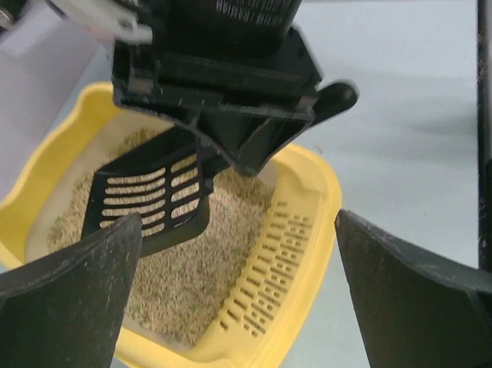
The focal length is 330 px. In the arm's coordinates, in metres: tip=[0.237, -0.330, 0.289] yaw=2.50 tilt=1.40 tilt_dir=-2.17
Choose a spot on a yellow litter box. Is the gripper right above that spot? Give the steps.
Yellow litter box: at (250, 337)
Going straight down, the gripper lands at: (294, 288)
Offset right in the picture ≈ -0.043 m
Offset up in the picture ≈ -0.040 m
Picture right, in the arm's axes = (cos(yaw), sin(yaw)) = (cos(2.50), sin(2.50)) = (-0.801, 0.598)
Picture up, in the arm's axes = (-sin(yaw), cos(yaw)) = (-0.598, -0.801)
Move = offset right × picture right + offset up × picture up = -0.043 × (-0.801, 0.598) + (-0.040) × (-0.598, -0.801) = (0.058, 0.006) m
New position = tip + move = (0.237, -0.330) + (0.058, 0.006) = (0.295, -0.324) m
Length of the move = √(0.058² + 0.006²) = 0.058 m
Lined up (within 0.02 m)? 0.058 ≥ 0.02, so no
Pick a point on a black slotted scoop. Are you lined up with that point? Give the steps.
Black slotted scoop: at (159, 181)
Going straight down, the gripper lands at: (294, 288)
Offset right in the picture ≈ -0.096 m
Offset up in the picture ≈ 0.077 m
Picture right, in the arm's axes = (cos(yaw), sin(yaw)) = (cos(2.50), sin(2.50)) = (-0.801, 0.598)
Picture up, in the arm's axes = (-sin(yaw), cos(yaw)) = (-0.598, -0.801)
Move = offset right × picture right + offset up × picture up = -0.096 × (-0.801, 0.598) + 0.077 × (-0.598, -0.801) = (0.031, -0.119) m
New position = tip + move = (0.237, -0.330) + (0.031, -0.119) = (0.268, -0.449) m
Length of the move = √(0.031² + (-0.119)²) = 0.123 m
Lined up (within 0.02 m)? 0.123 ≥ 0.02, so no
